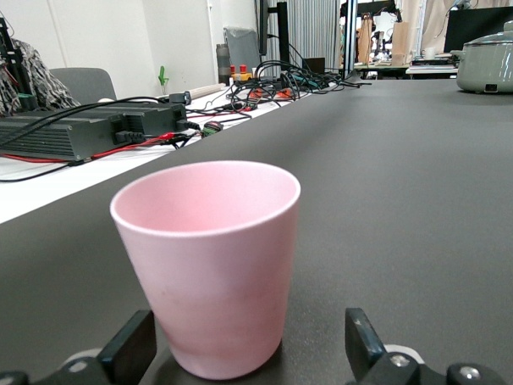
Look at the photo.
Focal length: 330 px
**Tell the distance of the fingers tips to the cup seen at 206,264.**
Roughly 7.3 cm.

